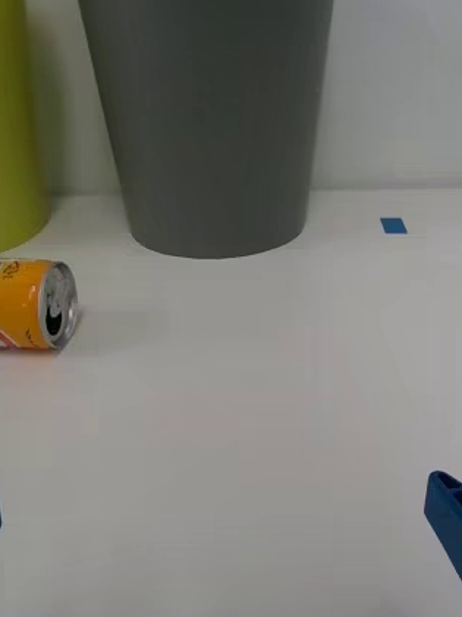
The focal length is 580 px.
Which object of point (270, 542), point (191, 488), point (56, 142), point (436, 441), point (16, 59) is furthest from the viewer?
point (56, 142)

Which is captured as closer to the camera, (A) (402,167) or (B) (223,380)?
(B) (223,380)

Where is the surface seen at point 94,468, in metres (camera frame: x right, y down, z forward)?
(-0.063, 0.074, 0.260)

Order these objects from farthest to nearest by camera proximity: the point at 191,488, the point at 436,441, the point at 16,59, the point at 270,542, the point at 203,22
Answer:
1. the point at 16,59
2. the point at 203,22
3. the point at 436,441
4. the point at 191,488
5. the point at 270,542

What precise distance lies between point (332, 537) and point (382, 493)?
0.109 ft

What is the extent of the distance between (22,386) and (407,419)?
0.676ft

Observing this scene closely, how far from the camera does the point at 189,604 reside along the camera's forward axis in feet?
0.66

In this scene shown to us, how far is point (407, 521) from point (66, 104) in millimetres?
508

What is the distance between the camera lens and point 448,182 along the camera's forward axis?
60.3cm

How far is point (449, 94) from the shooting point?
56.0 centimetres

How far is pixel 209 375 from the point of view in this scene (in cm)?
32.1

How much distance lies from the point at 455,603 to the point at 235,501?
9.0 centimetres

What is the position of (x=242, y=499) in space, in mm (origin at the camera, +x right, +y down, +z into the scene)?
(5, 81, 243)

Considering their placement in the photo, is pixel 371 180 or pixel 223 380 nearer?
pixel 223 380

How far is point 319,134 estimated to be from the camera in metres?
0.58

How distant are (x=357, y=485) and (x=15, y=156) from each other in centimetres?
38.1

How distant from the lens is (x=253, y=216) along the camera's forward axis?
1.473 feet

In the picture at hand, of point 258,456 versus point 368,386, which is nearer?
point 258,456

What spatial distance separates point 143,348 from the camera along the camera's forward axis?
34.9 cm

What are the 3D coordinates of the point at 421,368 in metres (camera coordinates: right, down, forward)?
(0.106, 0.034, 0.323)

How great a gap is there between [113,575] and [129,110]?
318 millimetres

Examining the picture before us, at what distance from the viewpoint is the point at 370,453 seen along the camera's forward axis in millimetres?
264

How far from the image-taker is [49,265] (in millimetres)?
332
